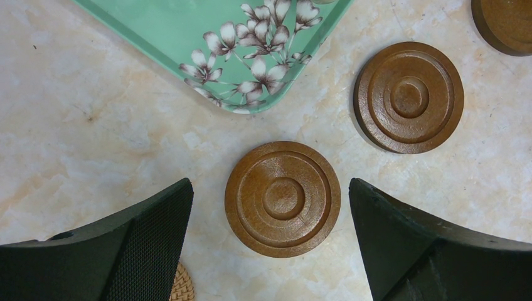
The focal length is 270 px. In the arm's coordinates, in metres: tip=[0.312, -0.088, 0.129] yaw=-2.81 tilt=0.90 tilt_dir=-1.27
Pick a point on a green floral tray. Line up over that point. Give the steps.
Green floral tray: at (237, 46)
Spot straight below the gripper: (265, 175)
Offset right in the picture ≈ -0.027 m
Offset up in the picture ≈ 0.120 m
Picture right, in the arm's axes = (cos(yaw), sin(yaw)) = (cos(-2.81), sin(-2.81)) = (-0.946, -0.326)
Picture up, in the arm's axes = (-sin(yaw), cos(yaw)) = (0.326, -0.946)
Move = offset right * picture right + offset up * picture up = -0.027 * (-0.946, -0.326) + 0.120 * (0.326, -0.946) = (0.065, -0.105) m
New position = tip + move = (0.312, -0.088) + (0.065, -0.105) = (0.377, -0.193) m
Length of the move = sqrt(0.065^2 + (-0.105)^2) = 0.123 m
Lined up before moving (within 0.02 m)? 0.123 >= 0.02, so no
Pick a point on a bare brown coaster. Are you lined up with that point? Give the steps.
Bare brown coaster: at (501, 15)
Spot straight below the gripper: (265, 175)
Offset right in the picture ≈ 0.236 m
Offset up in the picture ≈ 0.159 m
Picture right, in the arm's axes = (cos(yaw), sin(yaw)) = (cos(-2.81), sin(-2.81)) = (-0.946, -0.326)
Picture up, in the arm's axes = (-sin(yaw), cos(yaw)) = (0.326, -0.946)
Move = offset right * picture right + offset up * picture up = 0.236 * (-0.946, -0.326) + 0.159 * (0.326, -0.946) = (-0.171, -0.227) m
New position = tip + move = (0.312, -0.088) + (-0.171, -0.227) = (0.141, -0.315) m
Length of the move = sqrt((-0.171)^2 + (-0.227)^2) = 0.284 m
Lined up (within 0.02 m)? 0.284 >= 0.02, so no
